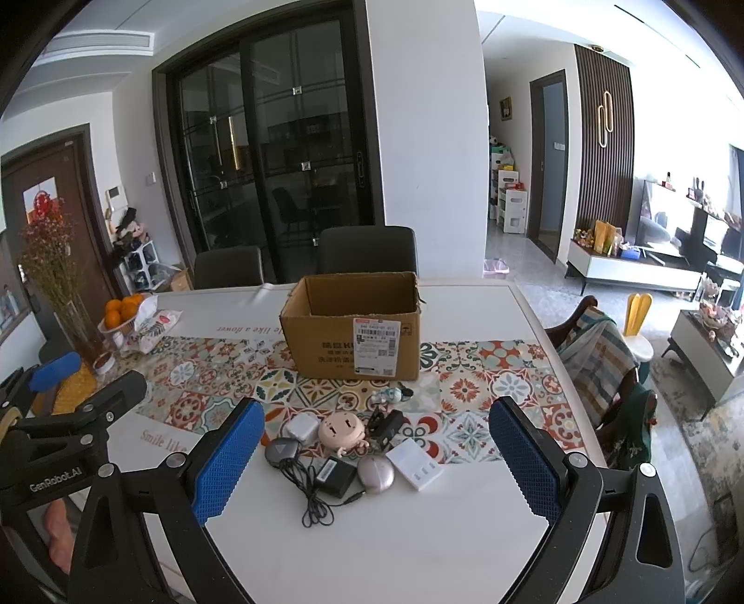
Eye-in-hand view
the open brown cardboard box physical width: 22.5 cm.
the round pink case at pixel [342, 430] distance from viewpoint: 39.1 cm.
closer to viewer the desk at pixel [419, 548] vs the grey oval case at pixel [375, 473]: The desk.
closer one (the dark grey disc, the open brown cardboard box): The dark grey disc.
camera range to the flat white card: 34.7 cm.
